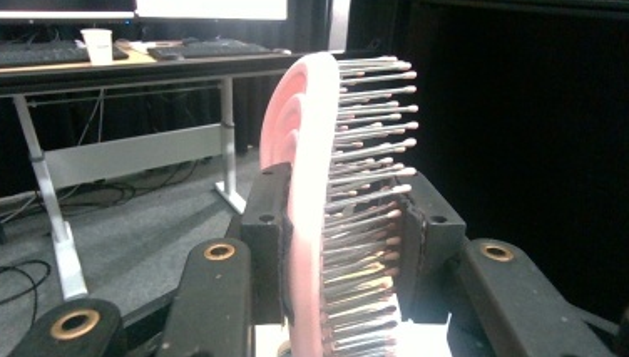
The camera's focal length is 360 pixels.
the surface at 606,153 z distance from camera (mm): 963
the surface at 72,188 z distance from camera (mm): 1794
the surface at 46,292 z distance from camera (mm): 1215
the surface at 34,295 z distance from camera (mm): 1197
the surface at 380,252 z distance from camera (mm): 94
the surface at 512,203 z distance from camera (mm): 1216
